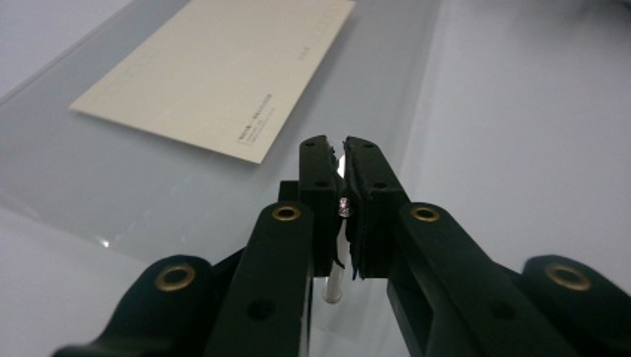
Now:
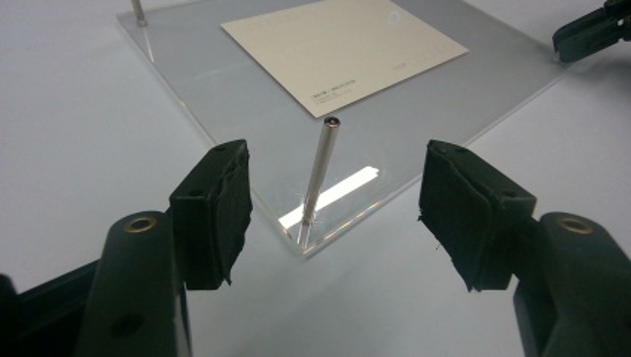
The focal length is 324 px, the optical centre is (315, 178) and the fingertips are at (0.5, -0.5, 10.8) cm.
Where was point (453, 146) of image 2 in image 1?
[73, 350]
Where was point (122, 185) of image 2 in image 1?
out of view
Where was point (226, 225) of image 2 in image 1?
out of view
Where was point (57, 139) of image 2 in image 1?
out of view
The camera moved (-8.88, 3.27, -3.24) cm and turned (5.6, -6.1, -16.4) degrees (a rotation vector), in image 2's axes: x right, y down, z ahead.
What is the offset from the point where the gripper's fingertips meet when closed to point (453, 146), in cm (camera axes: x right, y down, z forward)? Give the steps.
Same point in image 1: (73, 350)
Lens distortion: small
With the camera's turn undone = (73, 350) rotated by (-5.6, 6.1, 16.4) degrees = (73, 307)
Parallax in x = 73 - 453 = -380 px
Pixels from centre = 73 - 315 = -242 px
Depth = (focal length * move right - pixels from centre * move ahead) / parallax = (324 * (-8.88) - (-242) * (-3.24)) / (-380) = (-2877.12 - 784.08) / (-380) = -3661.2 / (-380) = 9.6 cm
Right of the camera = (x - centre x) * depth / focal length = (453 - 315) * 9.6 / 324 = 4.1 cm
Down from the camera = (y - centre y) * depth / focal length = (146 - 178) * 9.6 / 324 = -0.9 cm
From the fingertips = (right, down, depth) - fingertips = (4.1, -0.9, 9.6) - (0.5, -0.5, 10.8) = (3.6, -0.4, -1.2) cm
Between the fingers? maybe
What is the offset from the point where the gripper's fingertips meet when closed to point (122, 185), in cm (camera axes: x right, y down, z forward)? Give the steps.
Same point in image 1: out of view, so can't triangulate
Depth by eye ~ 17.0 cm
Right of the camera = (x - centre x) * depth / focal length = (122 - 315) * 17.0 / 324 = -10.1 cm
Down from the camera = (y - centre y) * depth / focal length = (185 - 178) * 17.0 / 324 = 0.4 cm
From the fingertips = (right, down, depth) - fingertips = (-10.1, 0.4, 17.0) - (0.5, -0.5, 10.8) = (-10.6, 0.9, 6.2) cm
Between the fingers? no
